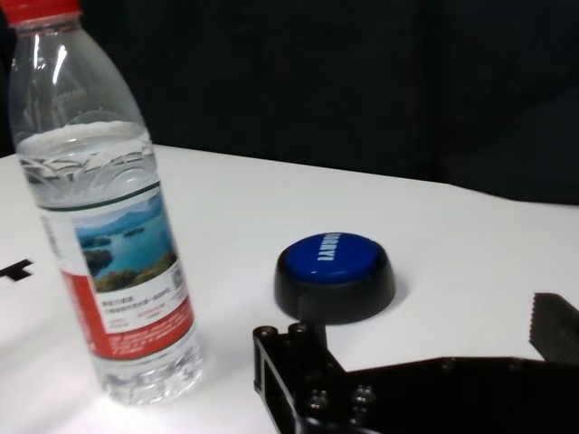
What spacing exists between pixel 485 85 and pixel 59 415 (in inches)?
16.84

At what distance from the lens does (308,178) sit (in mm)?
633

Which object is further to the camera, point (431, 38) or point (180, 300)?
point (431, 38)

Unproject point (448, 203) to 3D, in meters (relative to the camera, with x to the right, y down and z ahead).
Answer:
(0.144, -0.020, 0.527)

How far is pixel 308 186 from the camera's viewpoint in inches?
24.05

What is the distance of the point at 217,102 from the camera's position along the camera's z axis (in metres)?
0.703

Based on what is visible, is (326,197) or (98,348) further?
(326,197)

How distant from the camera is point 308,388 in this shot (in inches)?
4.36

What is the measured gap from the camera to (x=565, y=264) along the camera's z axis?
0.405 metres

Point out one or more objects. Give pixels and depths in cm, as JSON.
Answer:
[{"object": "button", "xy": [334, 266], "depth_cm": 36.3}, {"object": "bottle", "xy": [104, 235], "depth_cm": 26.4}]

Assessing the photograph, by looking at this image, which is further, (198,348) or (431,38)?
(431,38)

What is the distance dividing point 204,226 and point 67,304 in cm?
15.5

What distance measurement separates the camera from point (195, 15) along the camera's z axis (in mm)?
645

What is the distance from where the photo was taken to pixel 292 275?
0.370 metres

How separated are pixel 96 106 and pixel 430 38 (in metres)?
0.374

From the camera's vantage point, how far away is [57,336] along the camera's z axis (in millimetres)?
383

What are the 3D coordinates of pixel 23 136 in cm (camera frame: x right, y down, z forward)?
(-12.5, -4.0, 25.1)

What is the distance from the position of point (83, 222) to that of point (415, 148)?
413 mm
